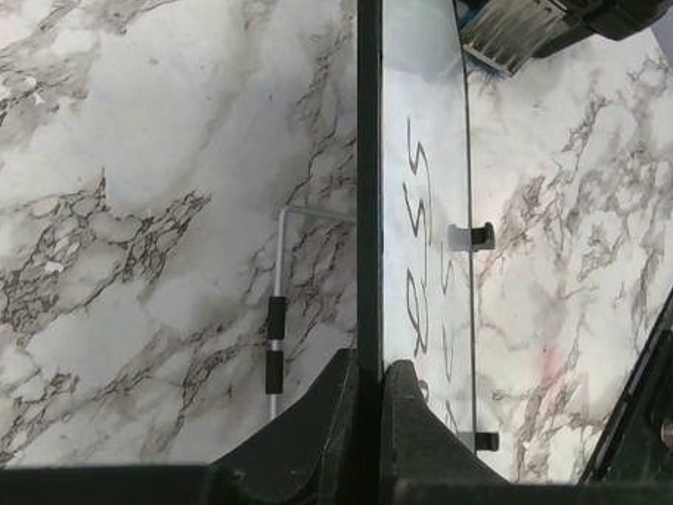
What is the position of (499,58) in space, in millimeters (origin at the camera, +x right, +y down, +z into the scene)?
(135, -159, 478)

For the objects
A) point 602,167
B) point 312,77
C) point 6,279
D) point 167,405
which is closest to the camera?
point 6,279

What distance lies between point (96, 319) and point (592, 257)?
427mm

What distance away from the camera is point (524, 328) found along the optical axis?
466 mm

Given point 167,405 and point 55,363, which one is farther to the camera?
point 167,405

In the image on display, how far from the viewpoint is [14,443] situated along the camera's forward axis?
28.0cm

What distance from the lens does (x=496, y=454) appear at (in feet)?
1.405

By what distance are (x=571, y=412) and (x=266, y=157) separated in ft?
1.099

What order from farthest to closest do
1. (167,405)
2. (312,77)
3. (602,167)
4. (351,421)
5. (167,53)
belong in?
1. (602,167)
2. (312,77)
3. (167,53)
4. (167,405)
5. (351,421)

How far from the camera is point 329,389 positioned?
11.5cm

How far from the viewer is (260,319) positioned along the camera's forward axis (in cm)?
35.2

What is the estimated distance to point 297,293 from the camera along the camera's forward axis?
36.6 cm

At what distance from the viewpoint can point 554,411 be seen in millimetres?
468

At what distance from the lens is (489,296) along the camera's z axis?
452mm

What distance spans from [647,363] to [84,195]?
52.2cm

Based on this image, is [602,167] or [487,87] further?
[602,167]

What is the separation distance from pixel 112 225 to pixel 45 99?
2.77 inches

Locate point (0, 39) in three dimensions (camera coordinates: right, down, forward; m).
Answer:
(-0.166, -0.105, 0.312)

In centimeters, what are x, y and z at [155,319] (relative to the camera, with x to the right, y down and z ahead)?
(-9.8, 3.7, 32.3)

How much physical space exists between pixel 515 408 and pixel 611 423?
13.2cm

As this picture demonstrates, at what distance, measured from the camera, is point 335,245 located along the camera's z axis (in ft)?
1.267

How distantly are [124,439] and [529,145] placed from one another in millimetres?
395

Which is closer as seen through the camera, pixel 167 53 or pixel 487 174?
pixel 167 53
